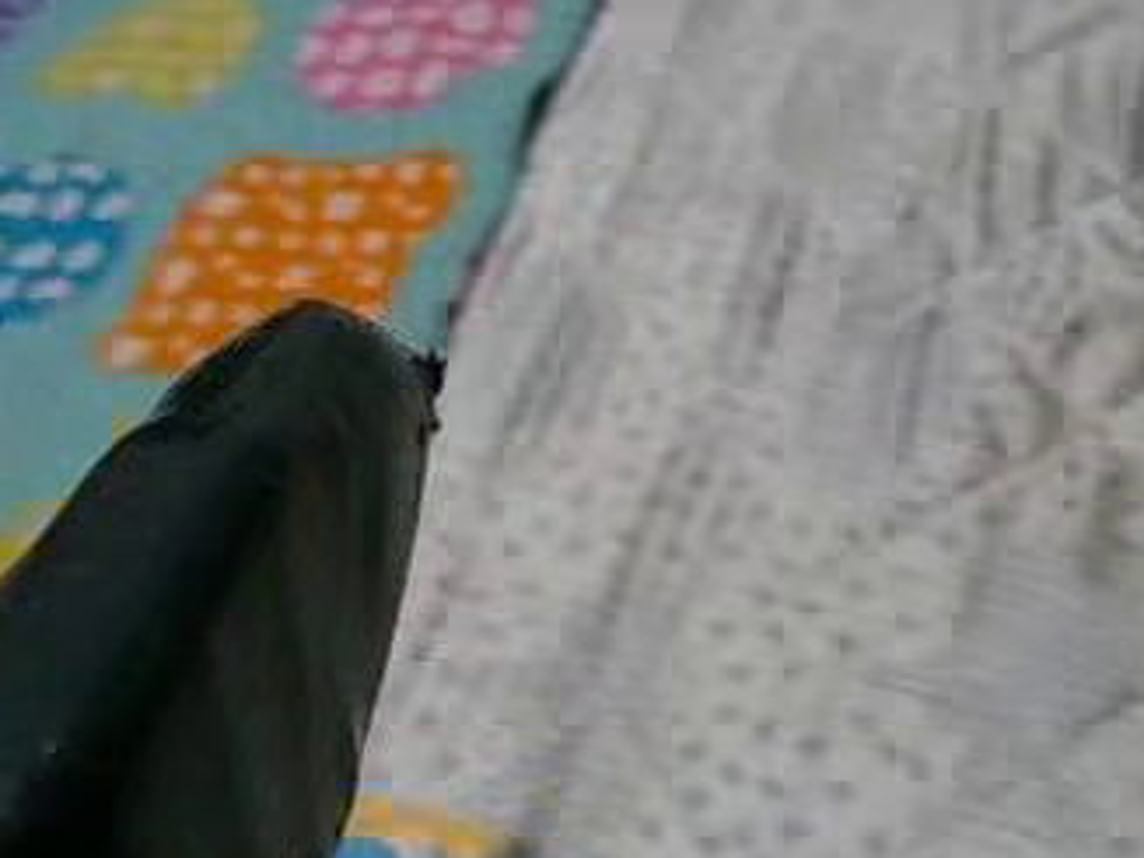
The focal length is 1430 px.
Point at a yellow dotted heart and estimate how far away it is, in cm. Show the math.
Position in the image: (180, 43)
Endpoints: (80, 97), (255, 9)
Span in the image = √((255 − 80)² + (97 − 9)²) = 196 px
Actual span ≈ 10.5 cm
Distance = focal length × actual span / span in the image = 1430 × 10.5 / 196 = 76.6 cm
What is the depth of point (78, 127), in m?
0.75
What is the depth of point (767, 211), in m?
0.63
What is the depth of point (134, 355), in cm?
62.2
